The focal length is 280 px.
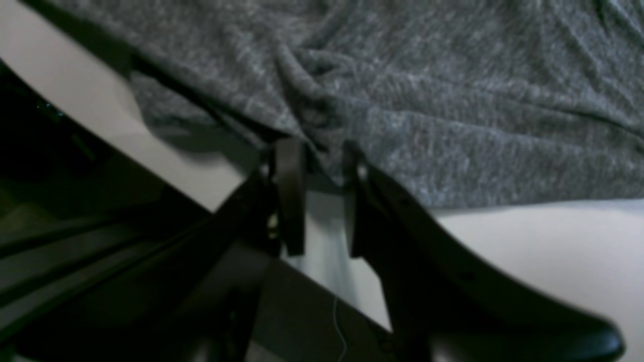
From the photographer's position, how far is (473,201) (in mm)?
136

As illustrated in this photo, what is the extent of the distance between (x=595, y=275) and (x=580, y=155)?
7.6 cm

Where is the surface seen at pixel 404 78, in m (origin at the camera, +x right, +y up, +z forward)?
(0.039, 0.049, 0.131)

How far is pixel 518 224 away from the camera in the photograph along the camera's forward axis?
15.2cm

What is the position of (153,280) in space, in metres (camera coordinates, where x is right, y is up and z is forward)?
(-0.033, -0.019, 0.054)

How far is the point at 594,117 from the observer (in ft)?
0.471

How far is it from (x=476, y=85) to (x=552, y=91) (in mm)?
41

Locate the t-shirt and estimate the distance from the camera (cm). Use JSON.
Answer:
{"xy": [452, 100], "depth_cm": 13.4}

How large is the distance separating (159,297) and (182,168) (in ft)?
0.315

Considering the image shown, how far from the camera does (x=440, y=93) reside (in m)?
0.133

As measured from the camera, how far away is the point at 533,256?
0.154 meters

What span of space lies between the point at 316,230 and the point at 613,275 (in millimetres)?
178

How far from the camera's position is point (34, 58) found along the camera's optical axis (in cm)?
12.5

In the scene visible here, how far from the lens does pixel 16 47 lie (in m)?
0.124

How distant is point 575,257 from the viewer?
6.18 inches
